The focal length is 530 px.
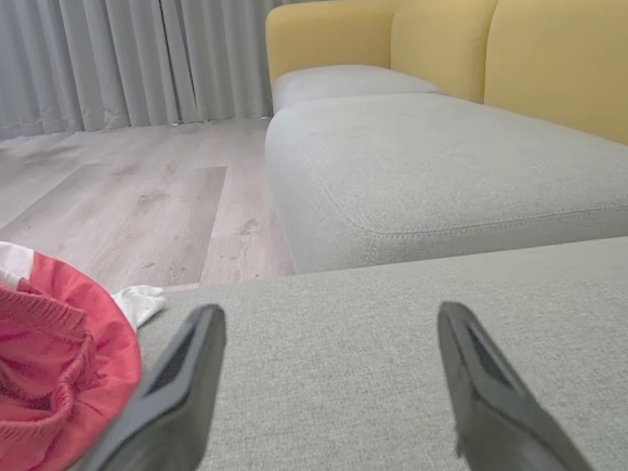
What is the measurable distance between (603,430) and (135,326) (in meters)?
0.29

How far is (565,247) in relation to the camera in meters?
0.46

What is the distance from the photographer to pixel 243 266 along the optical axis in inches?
54.19

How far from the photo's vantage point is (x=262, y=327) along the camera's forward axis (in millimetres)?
347

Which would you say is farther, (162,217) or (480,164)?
(162,217)

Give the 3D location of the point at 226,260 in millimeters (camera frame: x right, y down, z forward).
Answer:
(-231, 70, 1426)

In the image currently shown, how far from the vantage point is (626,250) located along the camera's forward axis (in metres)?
0.42

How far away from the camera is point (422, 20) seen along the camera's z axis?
2229 millimetres

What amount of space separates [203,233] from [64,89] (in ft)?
8.18

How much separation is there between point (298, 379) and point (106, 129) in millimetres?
3719

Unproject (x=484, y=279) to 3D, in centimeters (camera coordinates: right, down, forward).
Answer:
(12.7, 3.4, 38.9)

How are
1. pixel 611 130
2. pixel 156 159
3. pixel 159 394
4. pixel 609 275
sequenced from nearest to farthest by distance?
1. pixel 159 394
2. pixel 609 275
3. pixel 611 130
4. pixel 156 159

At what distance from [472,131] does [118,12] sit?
315.1 cm

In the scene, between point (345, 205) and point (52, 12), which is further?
point (52, 12)

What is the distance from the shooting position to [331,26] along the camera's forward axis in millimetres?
2784

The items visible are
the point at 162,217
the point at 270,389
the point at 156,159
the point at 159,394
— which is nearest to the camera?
the point at 159,394

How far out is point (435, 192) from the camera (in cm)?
68.5

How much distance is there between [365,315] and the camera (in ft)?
1.14

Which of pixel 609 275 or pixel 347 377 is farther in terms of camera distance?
pixel 609 275

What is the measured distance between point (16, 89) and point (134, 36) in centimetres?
83.8

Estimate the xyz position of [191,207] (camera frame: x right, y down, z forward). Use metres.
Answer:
(-0.425, -0.093, 1.873)

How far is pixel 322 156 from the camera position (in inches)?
37.68

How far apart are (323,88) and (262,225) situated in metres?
0.65
